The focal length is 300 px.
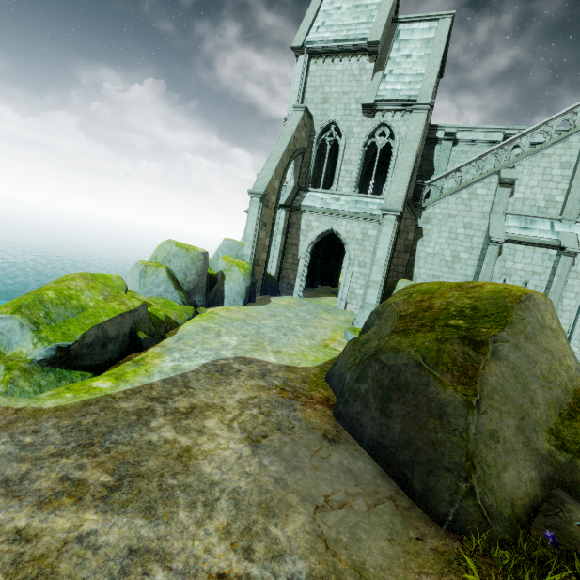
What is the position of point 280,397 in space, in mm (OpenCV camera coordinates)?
(-212, 2396, 6717)

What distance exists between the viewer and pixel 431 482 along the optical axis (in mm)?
4403

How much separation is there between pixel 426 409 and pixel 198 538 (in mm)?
3802

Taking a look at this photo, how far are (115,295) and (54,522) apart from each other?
20.5 ft

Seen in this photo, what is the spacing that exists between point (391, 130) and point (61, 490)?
20.7 m

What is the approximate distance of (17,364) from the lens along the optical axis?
18.1 feet

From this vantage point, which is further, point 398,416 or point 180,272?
point 180,272

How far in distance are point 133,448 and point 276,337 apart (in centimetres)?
669

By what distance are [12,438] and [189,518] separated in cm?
280

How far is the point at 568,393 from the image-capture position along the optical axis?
5935 millimetres

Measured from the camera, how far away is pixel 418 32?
1873 cm

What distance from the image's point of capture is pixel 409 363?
18.6ft

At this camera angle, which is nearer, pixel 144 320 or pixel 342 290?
pixel 144 320

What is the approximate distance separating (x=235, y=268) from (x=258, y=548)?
12.2m

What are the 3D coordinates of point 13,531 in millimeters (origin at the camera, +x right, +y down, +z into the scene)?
(-2773, 2424, 2991)

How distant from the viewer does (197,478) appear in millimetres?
4114

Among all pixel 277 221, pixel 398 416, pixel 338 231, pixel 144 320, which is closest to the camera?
pixel 398 416

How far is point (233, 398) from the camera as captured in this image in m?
6.32

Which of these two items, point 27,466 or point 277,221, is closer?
point 27,466

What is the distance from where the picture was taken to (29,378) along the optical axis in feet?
18.1

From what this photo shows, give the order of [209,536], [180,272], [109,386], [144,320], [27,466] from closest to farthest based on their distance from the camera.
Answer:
[209,536] < [27,466] < [109,386] < [144,320] < [180,272]

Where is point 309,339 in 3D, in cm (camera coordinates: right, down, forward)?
(74, 188, 1133)

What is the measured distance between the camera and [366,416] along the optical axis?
570 centimetres
